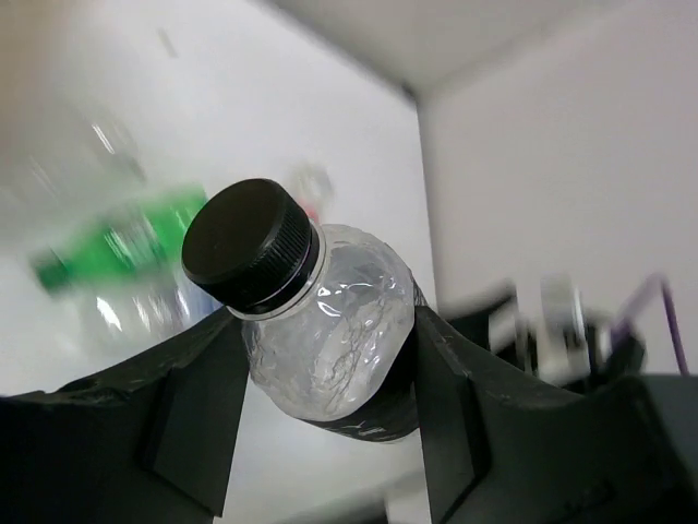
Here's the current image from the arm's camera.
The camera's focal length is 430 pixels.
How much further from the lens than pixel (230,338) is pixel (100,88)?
30.8 centimetres
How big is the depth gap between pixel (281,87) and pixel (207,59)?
8.6 centimetres
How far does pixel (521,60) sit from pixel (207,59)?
56.2 centimetres
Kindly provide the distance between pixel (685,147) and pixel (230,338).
70.5 centimetres
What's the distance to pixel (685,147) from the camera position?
58.4 centimetres
